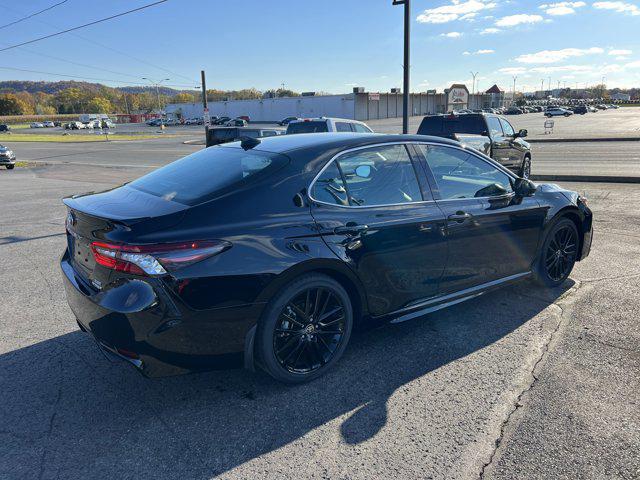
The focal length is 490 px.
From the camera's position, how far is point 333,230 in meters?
3.26

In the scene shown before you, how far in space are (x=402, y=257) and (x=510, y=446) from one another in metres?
1.45

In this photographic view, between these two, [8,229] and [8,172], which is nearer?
[8,229]

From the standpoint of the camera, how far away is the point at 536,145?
27016mm

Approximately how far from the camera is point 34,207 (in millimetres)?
10266

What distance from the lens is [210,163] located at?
374 cm

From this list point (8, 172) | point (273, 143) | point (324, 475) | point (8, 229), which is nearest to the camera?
point (324, 475)

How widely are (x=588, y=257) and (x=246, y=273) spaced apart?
194 inches

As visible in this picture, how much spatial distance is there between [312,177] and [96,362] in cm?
212

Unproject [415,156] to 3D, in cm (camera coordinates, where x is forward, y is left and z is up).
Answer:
(392, -77, 68)

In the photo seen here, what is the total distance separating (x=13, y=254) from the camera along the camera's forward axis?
6.52 m

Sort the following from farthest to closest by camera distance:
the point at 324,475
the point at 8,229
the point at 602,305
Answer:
the point at 8,229 → the point at 602,305 → the point at 324,475

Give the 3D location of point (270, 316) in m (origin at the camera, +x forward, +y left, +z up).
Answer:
(3.04, 0.31, -0.48)

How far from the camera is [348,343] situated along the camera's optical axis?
386 cm

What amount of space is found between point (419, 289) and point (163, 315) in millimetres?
1978

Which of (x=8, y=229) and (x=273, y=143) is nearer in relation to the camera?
(x=273, y=143)

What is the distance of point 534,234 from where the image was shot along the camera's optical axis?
4609mm

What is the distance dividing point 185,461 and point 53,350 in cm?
186

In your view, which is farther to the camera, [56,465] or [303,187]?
[303,187]

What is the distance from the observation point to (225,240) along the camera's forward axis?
287 cm

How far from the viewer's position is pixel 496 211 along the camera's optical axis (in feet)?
13.9

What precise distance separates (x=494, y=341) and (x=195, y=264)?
2.50 metres

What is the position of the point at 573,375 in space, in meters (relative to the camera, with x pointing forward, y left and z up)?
(3.38, -1.76, -0.94)
